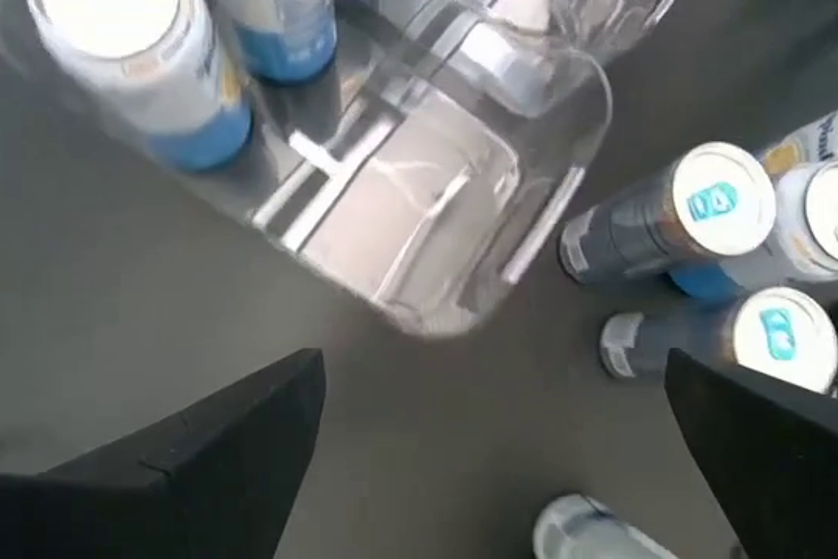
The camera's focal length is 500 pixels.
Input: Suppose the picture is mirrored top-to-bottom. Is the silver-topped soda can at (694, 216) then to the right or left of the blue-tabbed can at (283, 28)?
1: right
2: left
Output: 1
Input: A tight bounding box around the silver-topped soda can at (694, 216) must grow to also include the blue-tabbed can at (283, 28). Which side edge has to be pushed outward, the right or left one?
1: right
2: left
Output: 2
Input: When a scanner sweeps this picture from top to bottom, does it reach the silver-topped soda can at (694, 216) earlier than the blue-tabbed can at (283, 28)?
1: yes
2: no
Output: 2
